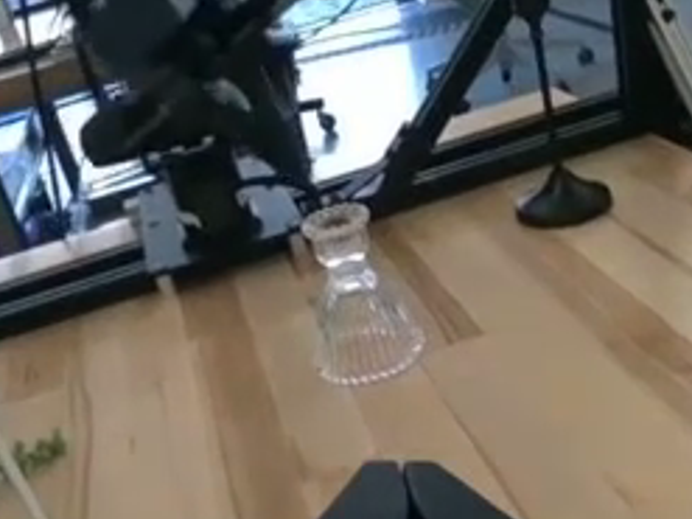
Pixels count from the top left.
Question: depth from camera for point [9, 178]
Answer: Approximately 2.174m

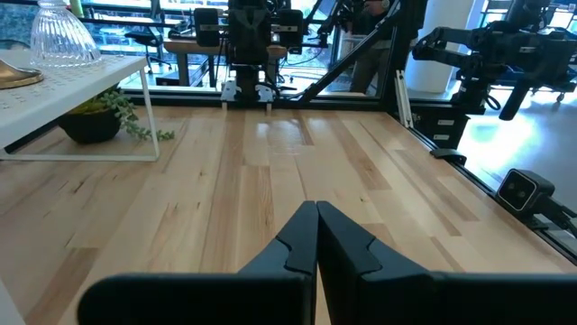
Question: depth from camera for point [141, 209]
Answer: Approximately 0.355m

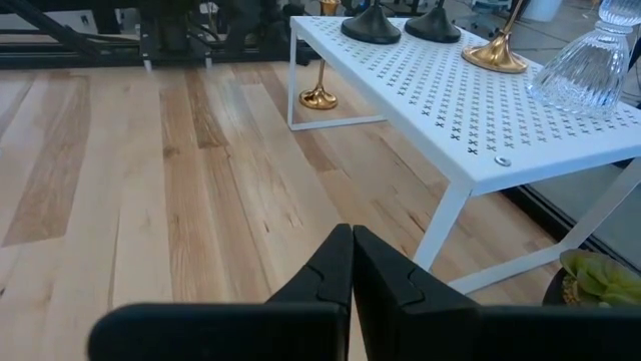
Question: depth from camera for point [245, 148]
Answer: Approximately 0.438m

